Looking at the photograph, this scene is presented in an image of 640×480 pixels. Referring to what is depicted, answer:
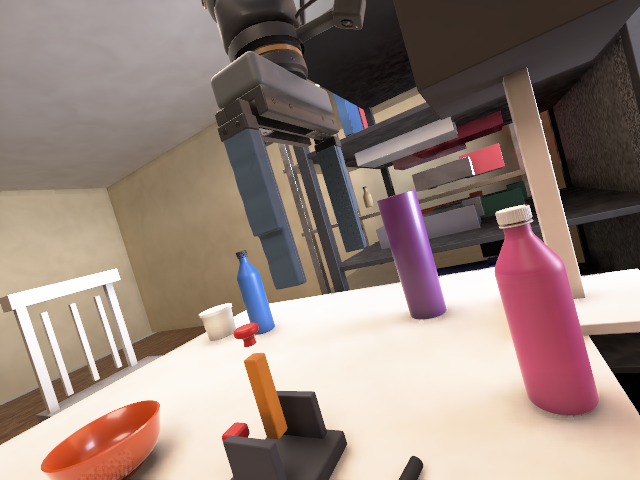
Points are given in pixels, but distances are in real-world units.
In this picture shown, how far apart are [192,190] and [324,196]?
6.996ft

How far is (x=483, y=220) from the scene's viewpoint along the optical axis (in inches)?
48.22

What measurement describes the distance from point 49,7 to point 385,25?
2.080m

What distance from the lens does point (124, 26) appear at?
215.3 centimetres

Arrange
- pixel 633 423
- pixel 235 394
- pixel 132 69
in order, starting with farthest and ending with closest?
pixel 132 69 > pixel 235 394 > pixel 633 423

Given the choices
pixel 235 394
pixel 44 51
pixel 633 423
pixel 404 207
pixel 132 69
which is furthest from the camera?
pixel 132 69

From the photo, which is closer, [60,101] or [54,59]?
[54,59]

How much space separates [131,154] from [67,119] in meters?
1.302

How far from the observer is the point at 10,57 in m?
2.134

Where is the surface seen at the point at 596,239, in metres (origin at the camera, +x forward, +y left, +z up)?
(1.371, -1.211, 0.002)

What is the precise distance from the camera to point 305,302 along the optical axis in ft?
3.345

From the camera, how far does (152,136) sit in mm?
3984

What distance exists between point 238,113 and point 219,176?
14.043 feet

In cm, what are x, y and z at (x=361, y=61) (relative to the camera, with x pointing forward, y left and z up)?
(131.4, -17.4, 74.9)

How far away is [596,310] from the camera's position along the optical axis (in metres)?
0.414

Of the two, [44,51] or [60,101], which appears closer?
[44,51]

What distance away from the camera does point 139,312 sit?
5495mm

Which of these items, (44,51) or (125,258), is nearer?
(44,51)

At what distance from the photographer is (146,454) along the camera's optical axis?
1.230ft

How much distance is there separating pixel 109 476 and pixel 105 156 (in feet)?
15.895

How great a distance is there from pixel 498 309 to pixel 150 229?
5.524 m

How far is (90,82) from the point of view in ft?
8.606

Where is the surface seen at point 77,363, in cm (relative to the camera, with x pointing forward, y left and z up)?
(459.0, 355.6, -181.1)
